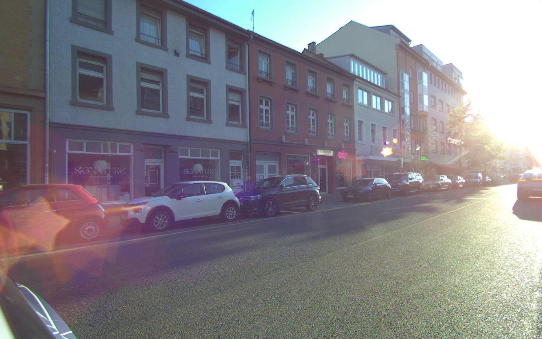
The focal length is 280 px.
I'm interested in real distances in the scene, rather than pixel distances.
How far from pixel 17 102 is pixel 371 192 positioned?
1702 centimetres

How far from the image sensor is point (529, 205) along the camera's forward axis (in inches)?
495

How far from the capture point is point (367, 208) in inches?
515

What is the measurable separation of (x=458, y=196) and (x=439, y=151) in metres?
24.7

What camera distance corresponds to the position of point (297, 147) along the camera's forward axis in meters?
19.2

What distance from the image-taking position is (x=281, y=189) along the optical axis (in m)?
11.5

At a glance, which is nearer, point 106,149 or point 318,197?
point 106,149

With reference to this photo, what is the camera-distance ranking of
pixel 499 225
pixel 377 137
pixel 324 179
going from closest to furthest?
pixel 499 225, pixel 324 179, pixel 377 137

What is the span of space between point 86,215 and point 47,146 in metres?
4.70

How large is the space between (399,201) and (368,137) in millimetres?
10816

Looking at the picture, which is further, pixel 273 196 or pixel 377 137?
pixel 377 137

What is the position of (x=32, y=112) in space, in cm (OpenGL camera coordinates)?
(-819, 191, -983)

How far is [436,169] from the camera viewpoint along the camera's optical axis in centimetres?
3934

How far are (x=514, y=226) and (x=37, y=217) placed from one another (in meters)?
12.3

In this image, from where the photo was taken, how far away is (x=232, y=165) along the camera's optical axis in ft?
51.6

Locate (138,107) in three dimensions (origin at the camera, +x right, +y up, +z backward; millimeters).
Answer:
(-5530, 2548, -12167)

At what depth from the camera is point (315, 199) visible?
13.0 metres

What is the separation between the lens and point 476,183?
36.0 metres

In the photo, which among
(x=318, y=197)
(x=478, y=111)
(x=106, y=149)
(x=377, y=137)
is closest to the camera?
(x=106, y=149)

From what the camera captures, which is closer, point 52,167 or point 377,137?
point 52,167

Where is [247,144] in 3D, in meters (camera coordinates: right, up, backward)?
(-1.09, 1.37, -16.19)

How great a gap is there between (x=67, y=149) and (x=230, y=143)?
7401mm

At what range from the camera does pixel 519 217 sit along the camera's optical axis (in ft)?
30.7
